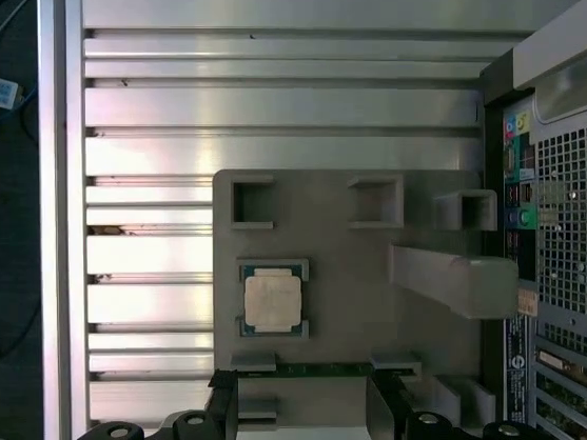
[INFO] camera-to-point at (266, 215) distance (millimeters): 331
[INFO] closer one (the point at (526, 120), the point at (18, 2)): point at (526, 120)
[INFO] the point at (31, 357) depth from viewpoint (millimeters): 1097
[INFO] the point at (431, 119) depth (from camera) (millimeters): 346
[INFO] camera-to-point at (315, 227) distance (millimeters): 333
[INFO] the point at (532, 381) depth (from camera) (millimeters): 328
